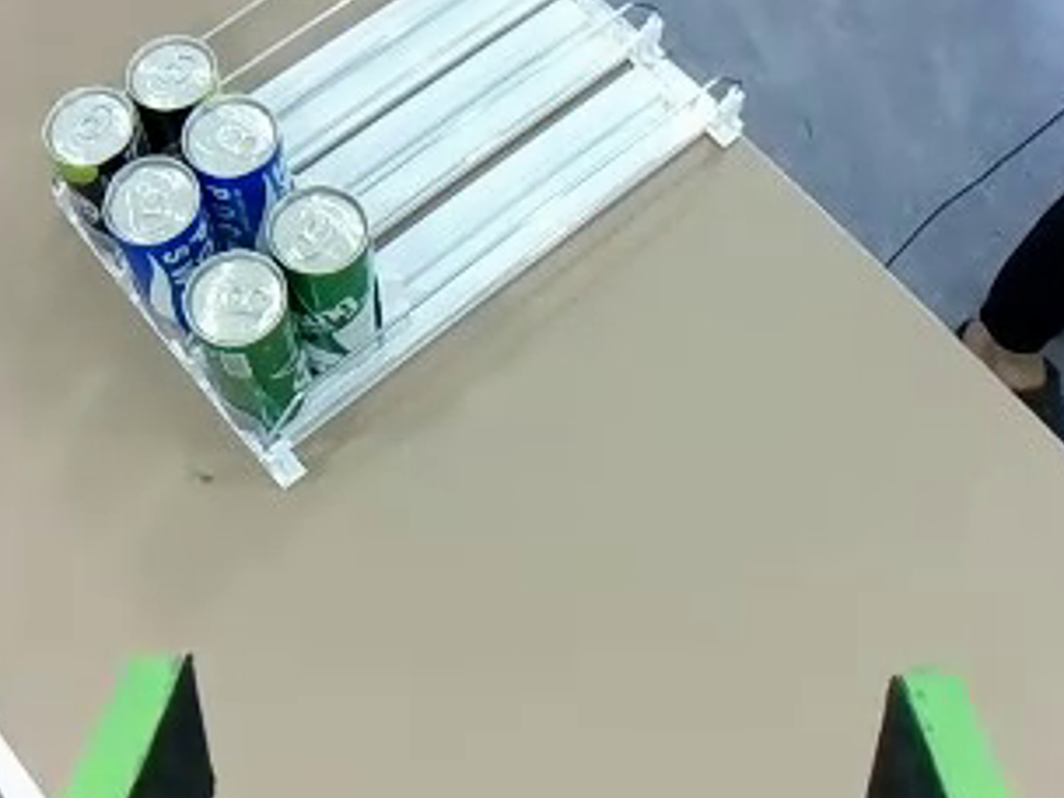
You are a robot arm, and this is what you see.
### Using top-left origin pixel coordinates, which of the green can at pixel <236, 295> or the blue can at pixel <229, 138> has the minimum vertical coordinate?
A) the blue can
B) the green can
A

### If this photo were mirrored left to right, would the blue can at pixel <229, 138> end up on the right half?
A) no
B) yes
B

